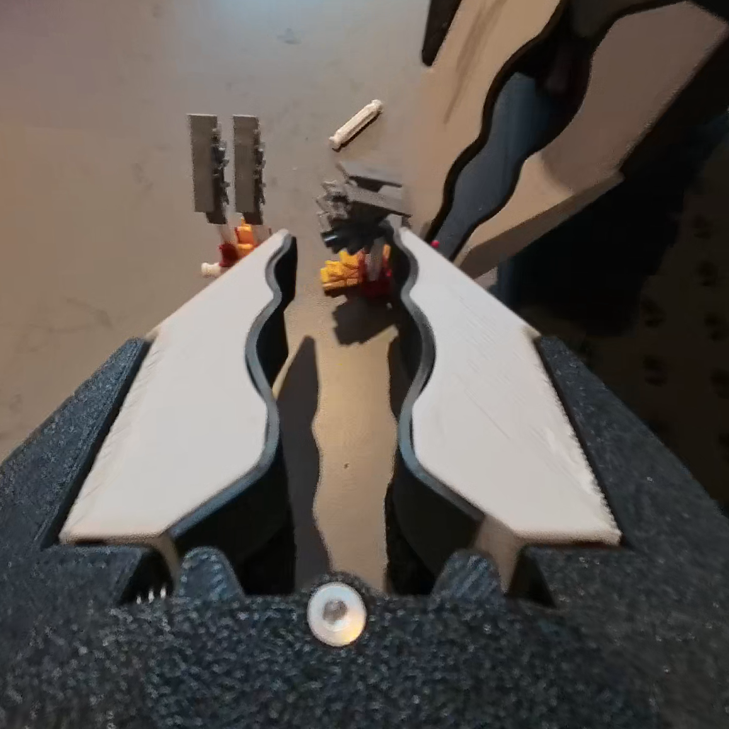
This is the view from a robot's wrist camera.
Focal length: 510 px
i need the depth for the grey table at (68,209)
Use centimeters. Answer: 20.8
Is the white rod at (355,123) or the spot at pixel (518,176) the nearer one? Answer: spot at pixel (518,176)
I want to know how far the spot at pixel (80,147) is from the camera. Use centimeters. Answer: 21.7
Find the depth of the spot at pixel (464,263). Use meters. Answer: 0.157
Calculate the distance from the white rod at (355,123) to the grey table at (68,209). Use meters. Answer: 0.133
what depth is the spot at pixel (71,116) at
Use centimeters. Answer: 22.1
